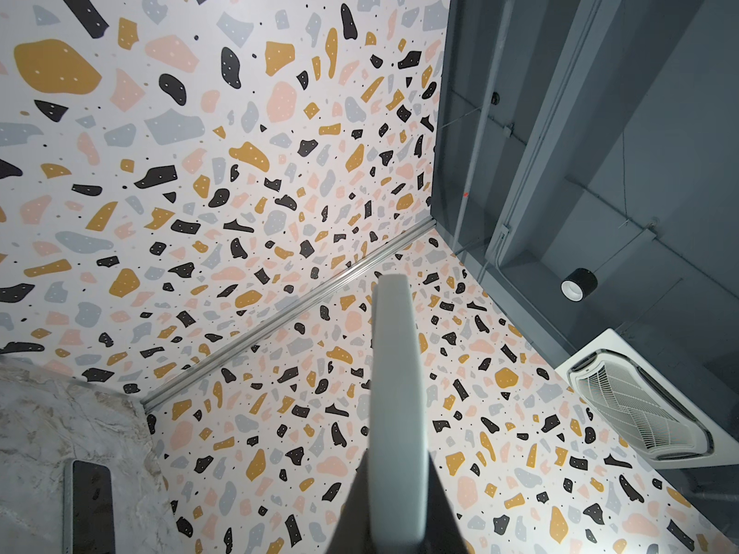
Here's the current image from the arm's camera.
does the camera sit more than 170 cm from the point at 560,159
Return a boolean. true
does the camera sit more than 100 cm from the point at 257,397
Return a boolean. false
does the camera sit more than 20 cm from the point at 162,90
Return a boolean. true
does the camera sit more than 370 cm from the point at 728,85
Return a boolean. false
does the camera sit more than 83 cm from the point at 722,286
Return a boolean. true
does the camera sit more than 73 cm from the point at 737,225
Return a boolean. true
